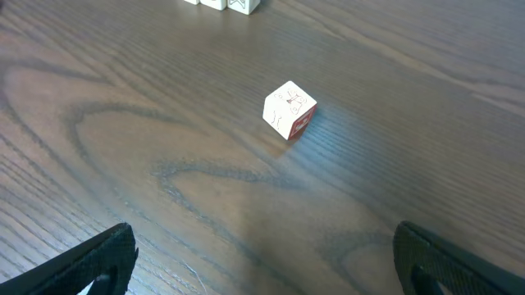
- For the tool to point directly at the block near (x=290, y=106), does it move up or down in the camera picture?
- Up
- lateral delta fingertips to the block near (x=290, y=106)
Round it. Spell it out.
- Right two centimetres
- The block near (x=290, y=106): still ahead of the fingertips after they advance 20 centimetres in the direction they face?
- No
